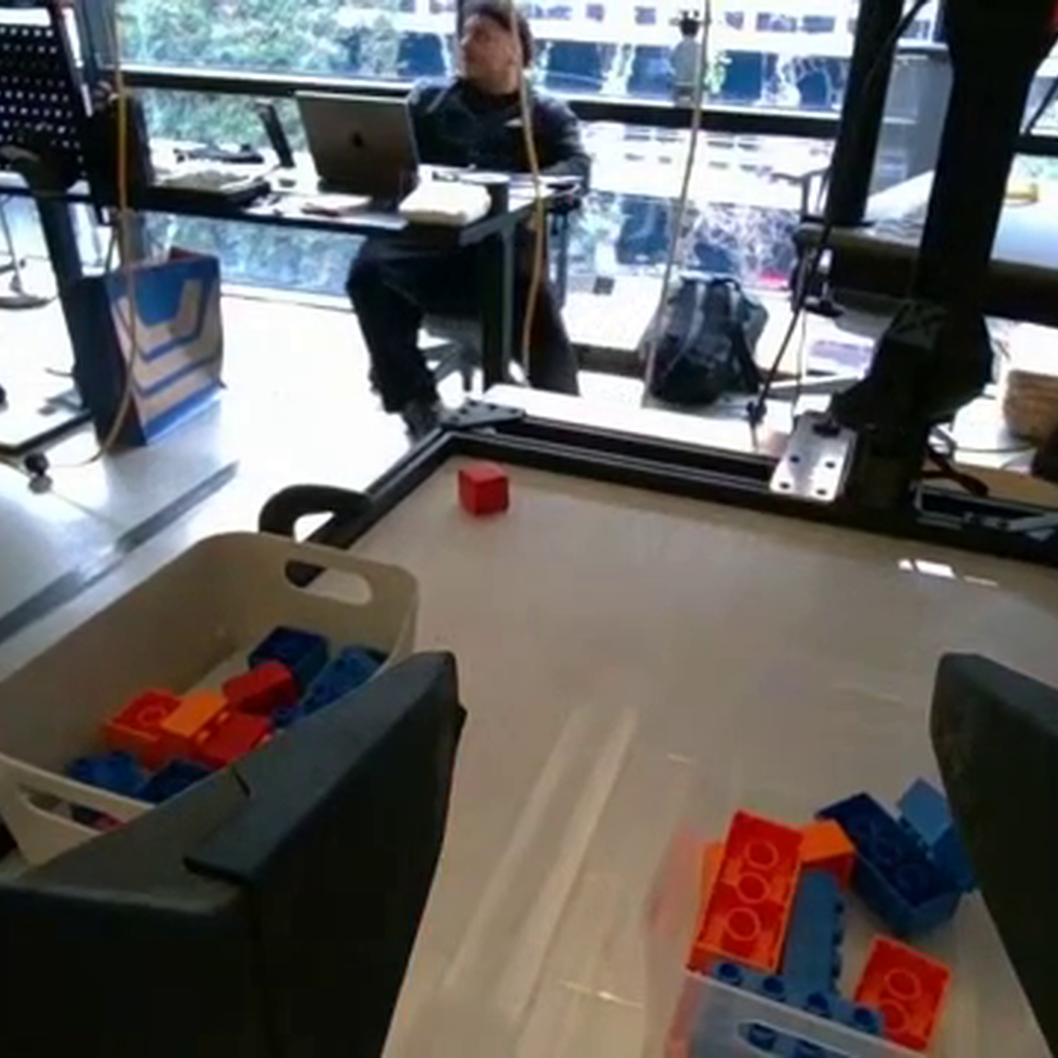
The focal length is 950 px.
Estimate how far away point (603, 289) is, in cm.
357.4
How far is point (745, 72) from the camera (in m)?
3.191
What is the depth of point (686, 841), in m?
0.464
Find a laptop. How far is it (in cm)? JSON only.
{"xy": [360, 136], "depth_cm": 224.3}
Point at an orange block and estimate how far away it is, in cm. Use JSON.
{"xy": [753, 886], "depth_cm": 37.9}
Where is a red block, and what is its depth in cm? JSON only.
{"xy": [903, 980], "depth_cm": 37.2}
